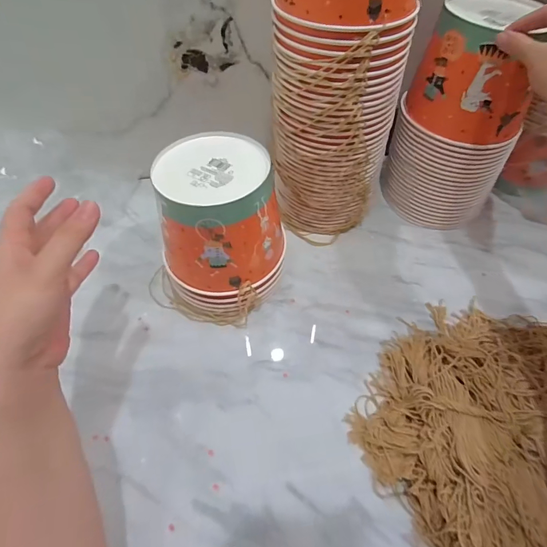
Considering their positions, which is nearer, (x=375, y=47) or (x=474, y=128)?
(x=375, y=47)

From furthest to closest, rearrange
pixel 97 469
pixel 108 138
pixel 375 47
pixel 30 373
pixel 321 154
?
pixel 108 138, pixel 321 154, pixel 97 469, pixel 375 47, pixel 30 373

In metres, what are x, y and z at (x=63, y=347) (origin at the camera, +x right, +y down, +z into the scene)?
(-0.150, 0.050, 0.292)

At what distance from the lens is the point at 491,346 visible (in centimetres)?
43.5

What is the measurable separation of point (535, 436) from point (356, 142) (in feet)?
1.178

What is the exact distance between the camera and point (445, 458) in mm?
372

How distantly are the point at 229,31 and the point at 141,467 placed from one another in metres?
0.533

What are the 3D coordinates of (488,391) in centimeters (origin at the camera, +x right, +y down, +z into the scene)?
(22.3, 11.8, 40.2)

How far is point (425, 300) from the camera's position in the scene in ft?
1.698

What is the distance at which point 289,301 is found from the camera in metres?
0.520

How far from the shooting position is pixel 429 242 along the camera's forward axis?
0.572m

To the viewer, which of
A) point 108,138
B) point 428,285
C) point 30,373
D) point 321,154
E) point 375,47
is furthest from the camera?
point 108,138

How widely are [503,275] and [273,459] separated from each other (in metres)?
0.387

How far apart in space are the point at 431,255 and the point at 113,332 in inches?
17.64

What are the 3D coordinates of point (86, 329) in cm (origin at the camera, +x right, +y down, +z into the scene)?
(-23.3, 6.5, 50.5)

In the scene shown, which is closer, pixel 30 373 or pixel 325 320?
pixel 30 373

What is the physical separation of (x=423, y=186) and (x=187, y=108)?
37.5cm

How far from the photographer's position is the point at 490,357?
418 millimetres

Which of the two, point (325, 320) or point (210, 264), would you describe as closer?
point (210, 264)

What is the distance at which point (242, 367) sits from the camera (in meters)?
0.472

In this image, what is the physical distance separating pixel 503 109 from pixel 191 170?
0.376 meters

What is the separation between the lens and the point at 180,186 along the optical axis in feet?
1.336

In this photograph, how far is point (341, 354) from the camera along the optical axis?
47.7 cm
